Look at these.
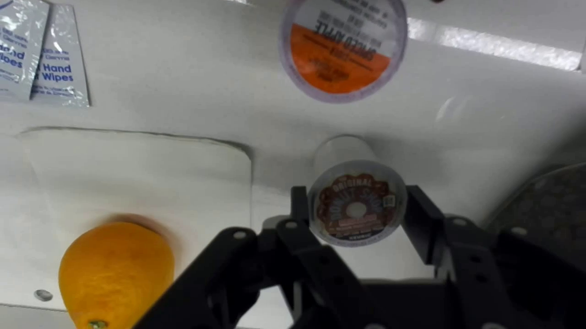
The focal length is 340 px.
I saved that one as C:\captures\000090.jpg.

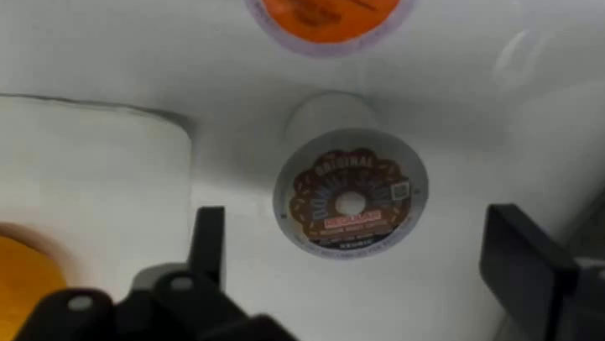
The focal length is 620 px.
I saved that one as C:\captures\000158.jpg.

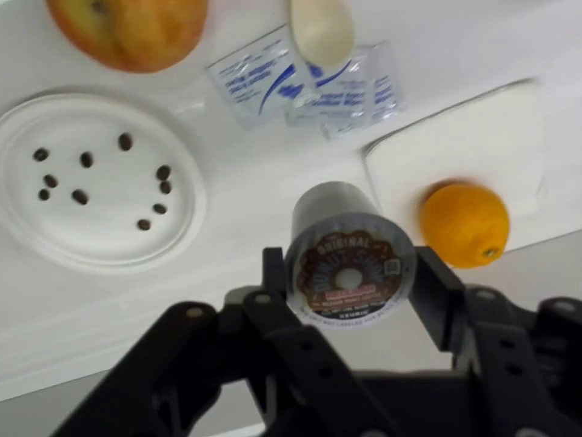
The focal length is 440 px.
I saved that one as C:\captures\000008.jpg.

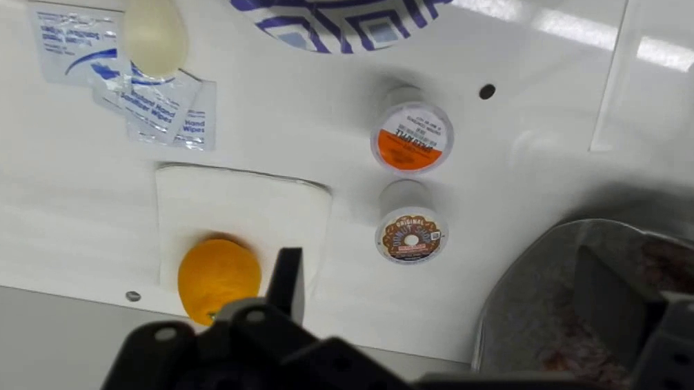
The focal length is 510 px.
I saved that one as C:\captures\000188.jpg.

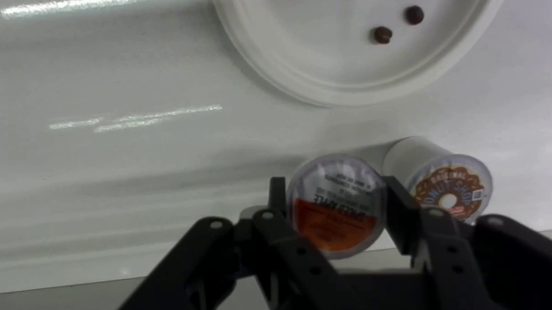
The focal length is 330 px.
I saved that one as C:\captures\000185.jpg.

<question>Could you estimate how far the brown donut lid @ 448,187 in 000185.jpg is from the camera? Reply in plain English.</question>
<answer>Roughly 17.3 cm.</answer>
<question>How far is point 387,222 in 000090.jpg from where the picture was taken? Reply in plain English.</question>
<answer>Estimated at 16.2 cm.</answer>
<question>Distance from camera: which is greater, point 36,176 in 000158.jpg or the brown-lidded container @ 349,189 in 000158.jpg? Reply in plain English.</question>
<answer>Looks like point 36,176 in 000158.jpg.</answer>
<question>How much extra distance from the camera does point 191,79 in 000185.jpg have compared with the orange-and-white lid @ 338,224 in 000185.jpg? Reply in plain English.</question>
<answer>Just about 2.9 cm.</answer>
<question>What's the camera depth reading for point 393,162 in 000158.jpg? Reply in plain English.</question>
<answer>The camera is 19.5 cm from point 393,162 in 000158.jpg.</answer>
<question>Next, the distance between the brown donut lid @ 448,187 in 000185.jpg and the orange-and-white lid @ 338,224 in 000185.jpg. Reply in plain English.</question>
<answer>Just about 6.1 cm.</answer>
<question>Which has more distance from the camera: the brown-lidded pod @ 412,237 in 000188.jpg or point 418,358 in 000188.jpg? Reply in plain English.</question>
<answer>The more distant is point 418,358 in 000188.jpg.</answer>
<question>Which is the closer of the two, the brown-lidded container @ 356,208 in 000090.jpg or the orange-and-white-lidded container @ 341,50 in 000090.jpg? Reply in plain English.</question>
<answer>The orange-and-white-lidded container is closest.</answer>
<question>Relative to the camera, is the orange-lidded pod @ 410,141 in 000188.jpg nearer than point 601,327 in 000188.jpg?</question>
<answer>Nope</answer>
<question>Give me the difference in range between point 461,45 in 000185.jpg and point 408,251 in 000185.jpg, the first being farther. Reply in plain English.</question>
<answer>Point 461,45 in 000185.jpg is farther by 4.5 cm.</answer>
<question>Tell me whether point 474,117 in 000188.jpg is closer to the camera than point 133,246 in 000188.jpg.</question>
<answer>Yep</answer>
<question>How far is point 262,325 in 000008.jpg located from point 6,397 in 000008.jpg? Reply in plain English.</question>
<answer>Around 47.1 cm.</answer>
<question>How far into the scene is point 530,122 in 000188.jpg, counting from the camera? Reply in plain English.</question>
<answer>About 34.7 cm.</answer>
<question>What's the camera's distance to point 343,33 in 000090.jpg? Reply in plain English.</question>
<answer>About 12.8 cm.</answer>
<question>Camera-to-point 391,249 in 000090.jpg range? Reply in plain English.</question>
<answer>Maybe 24.0 cm.</answer>
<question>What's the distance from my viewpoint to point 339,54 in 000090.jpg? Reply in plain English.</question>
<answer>Roughly 13.1 cm.</answer>
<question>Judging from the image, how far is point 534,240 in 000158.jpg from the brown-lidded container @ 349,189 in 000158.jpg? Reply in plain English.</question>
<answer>Just about 6.6 cm.</answer>
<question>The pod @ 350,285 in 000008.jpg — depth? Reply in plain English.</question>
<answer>Depth: 16.0 cm.</answer>
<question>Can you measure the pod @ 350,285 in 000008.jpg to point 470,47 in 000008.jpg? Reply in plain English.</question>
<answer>Estimated: 21.0 cm.</answer>
